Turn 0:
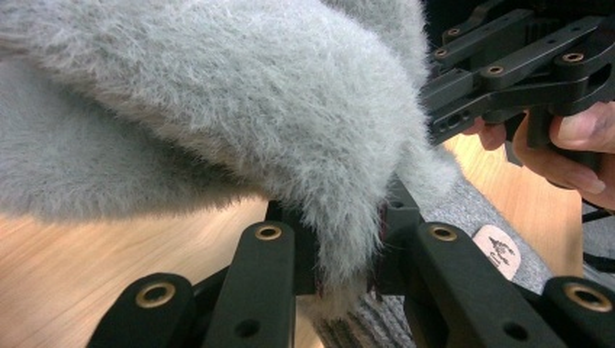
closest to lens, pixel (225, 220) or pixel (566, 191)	pixel (225, 220)
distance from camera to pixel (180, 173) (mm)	94
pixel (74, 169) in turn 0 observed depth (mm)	84
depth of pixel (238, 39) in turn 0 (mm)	72
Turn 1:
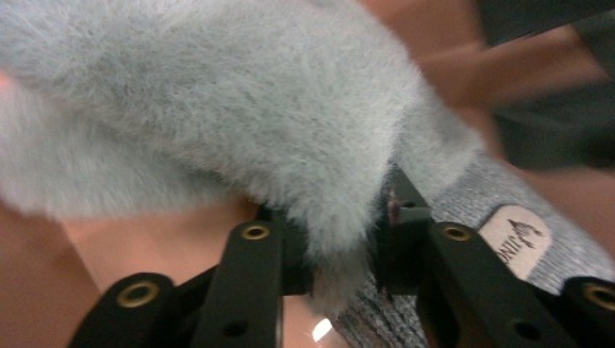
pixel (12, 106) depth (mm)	93
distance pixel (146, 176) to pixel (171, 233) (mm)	41
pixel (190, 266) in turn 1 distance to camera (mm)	129
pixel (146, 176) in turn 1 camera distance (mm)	103
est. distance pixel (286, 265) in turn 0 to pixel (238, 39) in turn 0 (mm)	51
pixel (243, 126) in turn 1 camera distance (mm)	81
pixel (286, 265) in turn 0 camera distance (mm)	60
